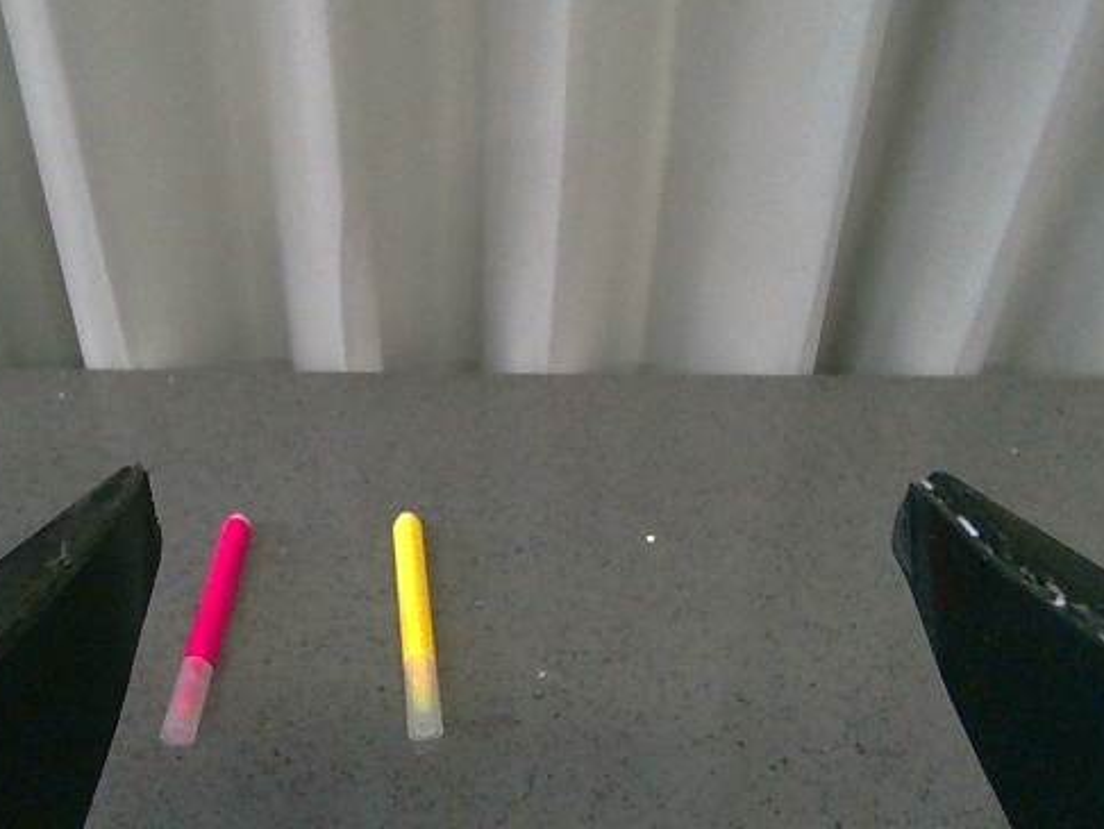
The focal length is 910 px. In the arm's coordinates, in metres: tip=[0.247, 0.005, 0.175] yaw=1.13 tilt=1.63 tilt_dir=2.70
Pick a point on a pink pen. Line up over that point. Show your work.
Pink pen: pixel (210, 621)
Where the gripper would land: below the picture
Gap right in the picture: about -0.128 m
Gap up in the picture: about 0.246 m
Picture right, in the arm's axes = (cos(yaw), sin(yaw)) = (cos(1.13), sin(1.13)) = (0.427, 0.904)
Picture up, in the arm's axes = (-sin(yaw), cos(yaw)) = (-0.904, 0.427)
Move = gap right * picture right + gap up * picture up = -0.128 * (0.427, 0.904) + 0.246 * (-0.904, 0.427) = (-0.277, -0.011) m
Target = tip + move = (0.247, 0.005) + (-0.277, -0.011) = (-0.030, -0.006) m
Length of the move = sqrt((-0.277)^2 + (-0.011)^2) = 0.277 m
Already lined up (within 0.02 m)? 0.277 >= 0.02, so no
